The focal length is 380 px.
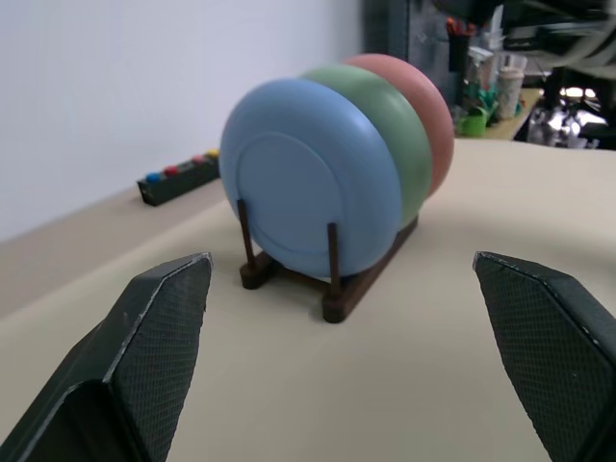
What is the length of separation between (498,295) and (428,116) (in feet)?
1.08

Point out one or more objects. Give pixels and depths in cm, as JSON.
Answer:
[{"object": "pink plate", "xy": [435, 108], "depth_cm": 38.2}]

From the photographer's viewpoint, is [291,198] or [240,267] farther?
[240,267]

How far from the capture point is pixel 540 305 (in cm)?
7.3

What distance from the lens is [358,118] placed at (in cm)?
28.5

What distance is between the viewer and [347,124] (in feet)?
0.92

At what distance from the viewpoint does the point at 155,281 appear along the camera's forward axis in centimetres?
7.4

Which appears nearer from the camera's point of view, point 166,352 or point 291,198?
point 166,352

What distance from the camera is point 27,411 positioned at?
0.176ft

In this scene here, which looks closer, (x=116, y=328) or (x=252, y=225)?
(x=116, y=328)

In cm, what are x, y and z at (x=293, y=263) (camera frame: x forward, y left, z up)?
(36.9, 1.5, -3.0)

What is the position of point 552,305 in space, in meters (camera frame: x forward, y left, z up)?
(0.070, -0.046, -0.014)

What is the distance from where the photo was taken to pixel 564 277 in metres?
0.07

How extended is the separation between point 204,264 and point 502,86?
4.696 ft

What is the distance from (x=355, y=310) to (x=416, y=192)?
0.409 ft

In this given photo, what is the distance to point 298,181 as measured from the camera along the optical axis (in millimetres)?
313

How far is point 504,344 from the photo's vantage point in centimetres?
8.8

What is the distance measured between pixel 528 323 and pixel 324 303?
272mm
